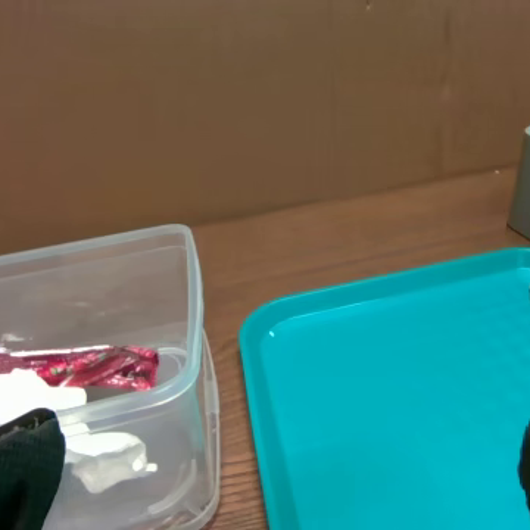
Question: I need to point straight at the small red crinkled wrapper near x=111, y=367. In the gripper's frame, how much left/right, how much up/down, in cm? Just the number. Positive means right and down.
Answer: [-12.6, 13.6]

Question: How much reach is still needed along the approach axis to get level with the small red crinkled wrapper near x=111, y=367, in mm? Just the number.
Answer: 195

